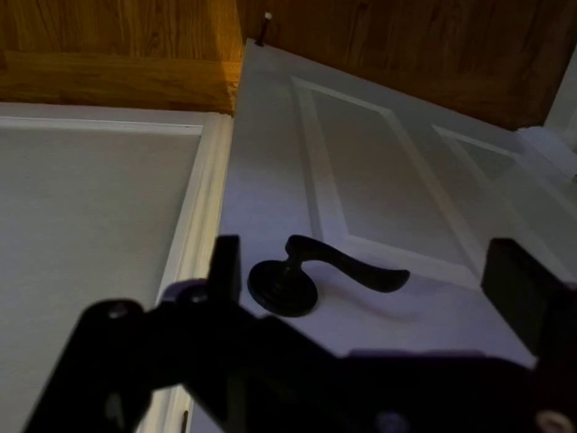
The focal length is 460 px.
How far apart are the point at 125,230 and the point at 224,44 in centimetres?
65.6

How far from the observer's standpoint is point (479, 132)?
1270 millimetres

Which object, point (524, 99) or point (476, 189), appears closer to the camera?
point (476, 189)

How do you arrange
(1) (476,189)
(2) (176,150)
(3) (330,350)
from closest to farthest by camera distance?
1. (3) (330,350)
2. (1) (476,189)
3. (2) (176,150)

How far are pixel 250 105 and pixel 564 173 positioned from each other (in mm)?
882

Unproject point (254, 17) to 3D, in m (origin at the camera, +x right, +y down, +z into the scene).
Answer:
(-0.092, -0.536, 1.227)

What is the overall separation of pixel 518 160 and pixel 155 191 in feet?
2.926

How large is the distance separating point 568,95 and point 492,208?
77.7cm

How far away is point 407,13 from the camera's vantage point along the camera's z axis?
124.9 centimetres

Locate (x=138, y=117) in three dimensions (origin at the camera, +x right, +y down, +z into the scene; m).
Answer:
(-0.422, -0.280, 1.276)

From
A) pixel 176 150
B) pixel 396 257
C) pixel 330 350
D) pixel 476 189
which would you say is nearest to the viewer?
pixel 330 350

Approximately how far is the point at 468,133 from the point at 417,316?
88.6 cm

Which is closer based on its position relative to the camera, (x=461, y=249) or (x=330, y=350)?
(x=330, y=350)

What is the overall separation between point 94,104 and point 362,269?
1.192 meters

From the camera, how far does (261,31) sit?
49.13 inches

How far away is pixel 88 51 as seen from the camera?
1.247m

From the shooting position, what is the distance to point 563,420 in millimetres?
70

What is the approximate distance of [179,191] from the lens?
100.2 centimetres

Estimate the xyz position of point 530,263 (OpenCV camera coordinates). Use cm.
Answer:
(7.2, 1.4, 13.8)

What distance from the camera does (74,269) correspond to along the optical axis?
754 millimetres

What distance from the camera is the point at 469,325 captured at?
48.0cm

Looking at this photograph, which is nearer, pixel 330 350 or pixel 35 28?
pixel 330 350

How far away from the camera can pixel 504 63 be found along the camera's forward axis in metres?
1.341
